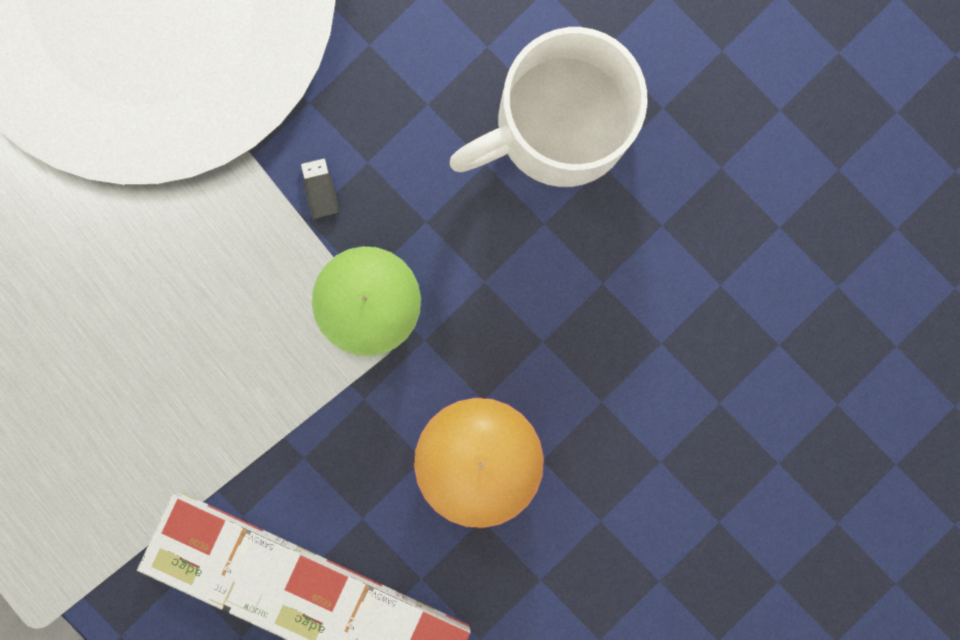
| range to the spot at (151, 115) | 113.5 cm. |
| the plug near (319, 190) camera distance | 113.4 cm. |
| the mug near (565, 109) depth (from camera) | 114.5 cm. |
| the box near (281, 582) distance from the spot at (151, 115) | 28.6 cm. |
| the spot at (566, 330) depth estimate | 114.4 cm. |
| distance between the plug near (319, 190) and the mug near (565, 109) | 15.4 cm. |
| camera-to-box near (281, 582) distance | 109.1 cm. |
